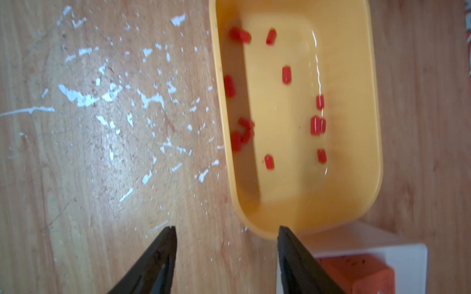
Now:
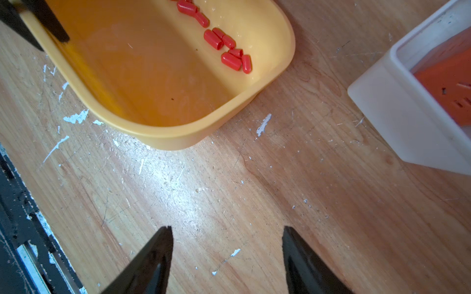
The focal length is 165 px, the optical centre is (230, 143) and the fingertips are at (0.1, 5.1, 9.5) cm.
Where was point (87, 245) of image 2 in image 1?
[8, 243]
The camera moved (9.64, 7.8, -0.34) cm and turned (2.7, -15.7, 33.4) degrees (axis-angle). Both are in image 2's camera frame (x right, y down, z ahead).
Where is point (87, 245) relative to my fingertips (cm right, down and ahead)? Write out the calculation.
Match in image 1: (8, 243)
Lens distortion: small
With the camera's turn undone = (8, 243) rotated by (-2.7, 15.7, -33.4) degrees = (165, 308)
Disparity in x = 165 − 87 = 78 px
Pixels from centre = 165 − 230 = -65 px
Depth = (focal length × move right − pixels from centre × move ahead) ÷ disparity = (165 × 9.64 − (-65) × (-0.34)) ÷ 78 = (1590.6 − 22.1) ÷ 78 = 1568.5 ÷ 78 = 20.1 cm
Right of the camera ≈ -17.5 cm
Down from the camera ≈ 11.6 cm
From the fingertips = (right, down, depth) − fingertips = (-17.5, 11.6, 20.1) − (0.1, 5.1, 9.5) = (-17.6, 6.5, 10.6) cm
Between the fingers? no
